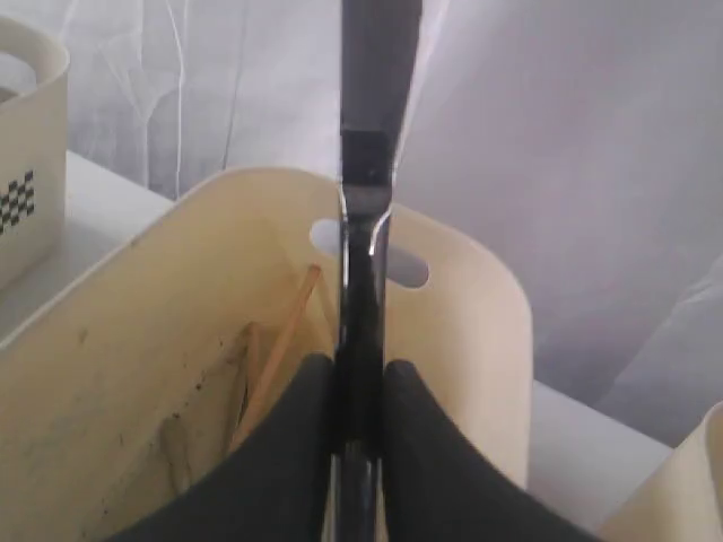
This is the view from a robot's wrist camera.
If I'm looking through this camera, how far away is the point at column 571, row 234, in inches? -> 17.2in.
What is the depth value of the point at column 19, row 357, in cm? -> 20.3cm.
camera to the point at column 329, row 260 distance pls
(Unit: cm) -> 34.7cm.
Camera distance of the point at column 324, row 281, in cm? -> 35.9cm.
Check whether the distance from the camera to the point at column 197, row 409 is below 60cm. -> Yes.
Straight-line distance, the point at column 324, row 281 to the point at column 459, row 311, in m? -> 0.091m.
